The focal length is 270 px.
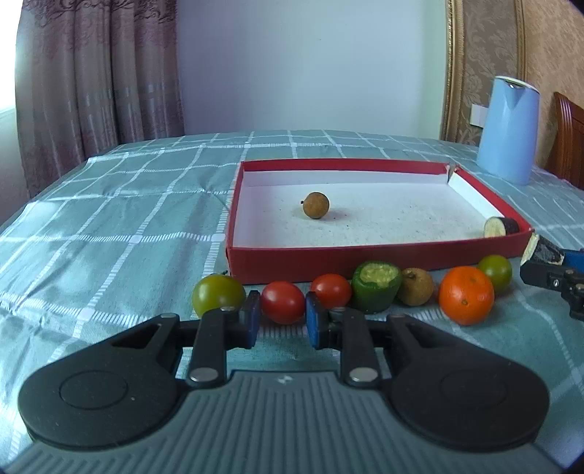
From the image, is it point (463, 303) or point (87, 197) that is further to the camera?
point (87, 197)

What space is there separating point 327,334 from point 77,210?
0.38 meters

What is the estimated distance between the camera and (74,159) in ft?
2.27

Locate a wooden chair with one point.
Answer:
[569, 142]

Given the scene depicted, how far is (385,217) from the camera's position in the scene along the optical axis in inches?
11.12

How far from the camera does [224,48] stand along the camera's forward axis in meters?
1.03

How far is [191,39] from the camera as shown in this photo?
1018 millimetres

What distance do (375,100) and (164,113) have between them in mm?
988

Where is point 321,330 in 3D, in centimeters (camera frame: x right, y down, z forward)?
(1.4, 3.8, 9.8)

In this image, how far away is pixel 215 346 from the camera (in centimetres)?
7.5

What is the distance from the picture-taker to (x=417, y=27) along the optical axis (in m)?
0.80

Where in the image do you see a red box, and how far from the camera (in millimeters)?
(365, 255), 185 millimeters

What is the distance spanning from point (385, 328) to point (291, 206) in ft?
0.73

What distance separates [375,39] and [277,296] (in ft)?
3.89

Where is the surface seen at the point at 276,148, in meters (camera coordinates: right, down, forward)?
(-0.016, -0.160, 0.510)

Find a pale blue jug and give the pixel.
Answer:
(509, 131)

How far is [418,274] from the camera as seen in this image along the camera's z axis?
0.17 m

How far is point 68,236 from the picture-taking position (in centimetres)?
24.7

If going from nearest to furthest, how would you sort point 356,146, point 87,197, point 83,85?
point 87,197, point 356,146, point 83,85

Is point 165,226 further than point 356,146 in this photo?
No

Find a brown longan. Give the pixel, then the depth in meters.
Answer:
(316,205), 0.264 meters

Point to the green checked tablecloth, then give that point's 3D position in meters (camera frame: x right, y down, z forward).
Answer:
[120, 226], at (-0.184, -0.005, 0.267)
